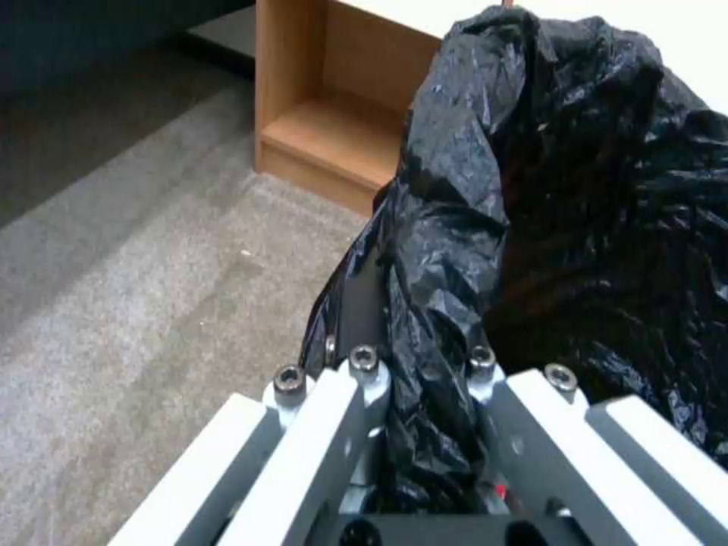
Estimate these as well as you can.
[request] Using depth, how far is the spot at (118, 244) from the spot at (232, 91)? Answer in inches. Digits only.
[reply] 20.6
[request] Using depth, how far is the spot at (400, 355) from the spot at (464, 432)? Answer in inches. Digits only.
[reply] 0.8
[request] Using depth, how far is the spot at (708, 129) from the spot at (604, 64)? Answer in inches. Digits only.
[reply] 2.2
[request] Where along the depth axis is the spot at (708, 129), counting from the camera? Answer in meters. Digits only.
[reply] 0.166
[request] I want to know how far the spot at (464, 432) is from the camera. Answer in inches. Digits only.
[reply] 3.6
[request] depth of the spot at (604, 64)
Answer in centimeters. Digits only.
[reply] 15.7
